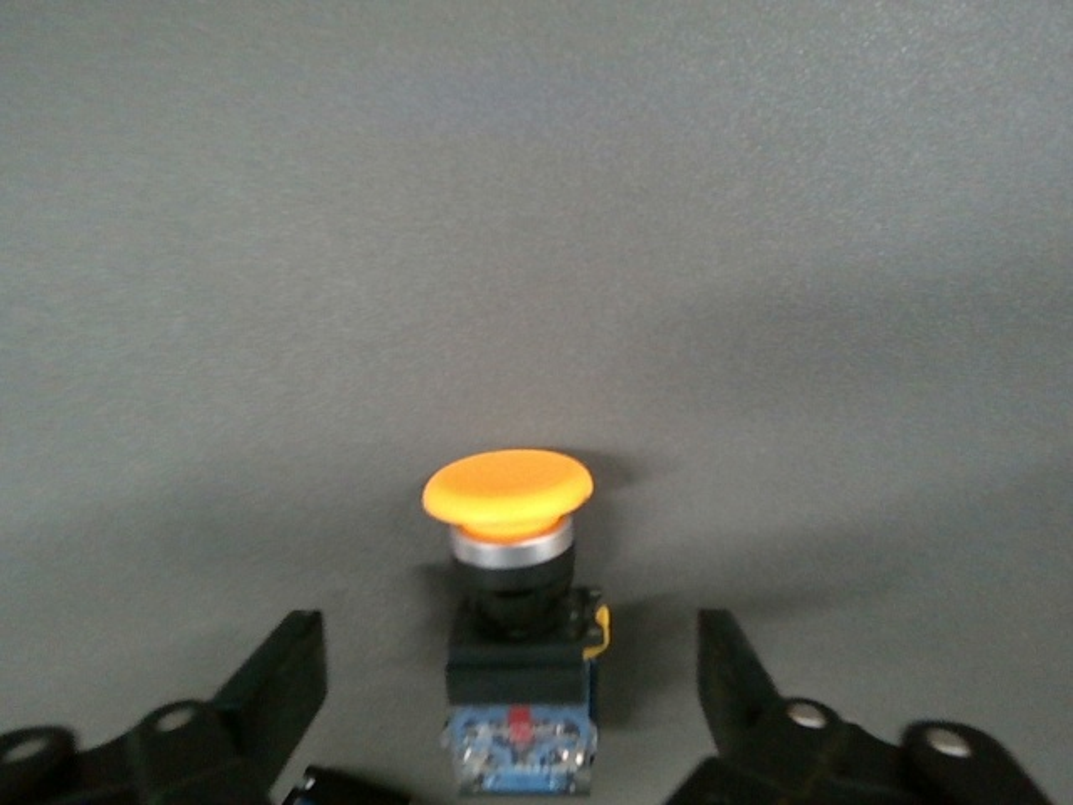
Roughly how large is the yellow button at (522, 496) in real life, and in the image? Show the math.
Physical size ~ 3.9 cm
Edge pixels: (423, 496), (587, 496)
Size in pixels = 587 - 423 = 164 px
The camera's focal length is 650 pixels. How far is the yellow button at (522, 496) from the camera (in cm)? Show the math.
Depth = focal length * physical size / size in pixels = 650 * 3.9 / 164 = 15.5 cm
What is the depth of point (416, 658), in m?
0.186
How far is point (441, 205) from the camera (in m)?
0.164
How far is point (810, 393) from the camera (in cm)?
16.5
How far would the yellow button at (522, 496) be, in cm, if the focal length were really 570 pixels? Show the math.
Depth = focal length * physical size / size in pixels = 570 * 3.9 / 164 = 13.6 cm
